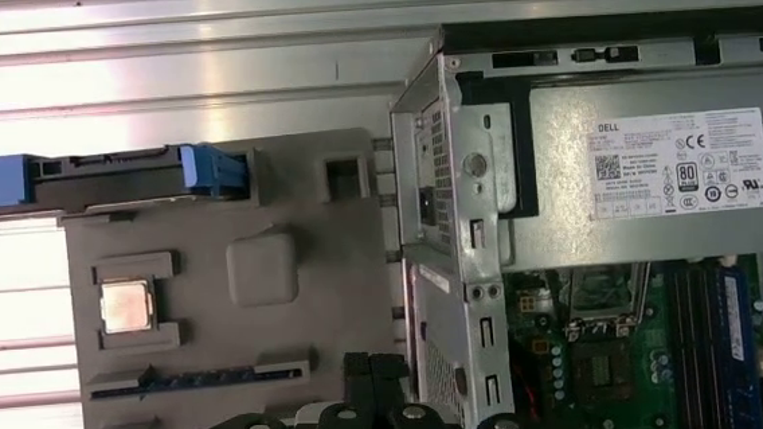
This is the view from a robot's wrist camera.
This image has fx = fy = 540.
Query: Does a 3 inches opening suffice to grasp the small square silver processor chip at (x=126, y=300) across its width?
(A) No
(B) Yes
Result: B
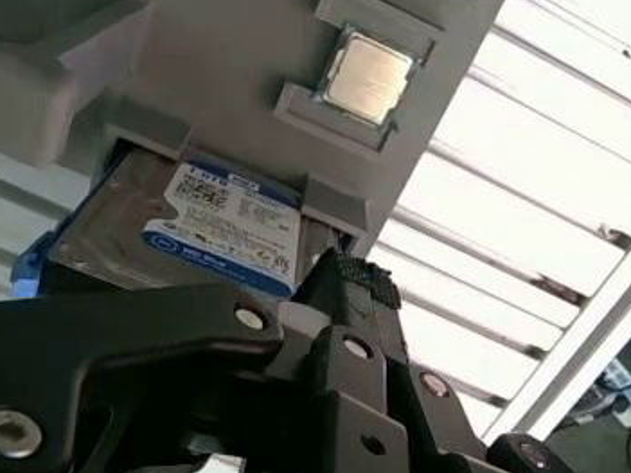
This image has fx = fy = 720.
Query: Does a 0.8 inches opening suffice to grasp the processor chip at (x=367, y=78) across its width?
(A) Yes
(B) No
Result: B
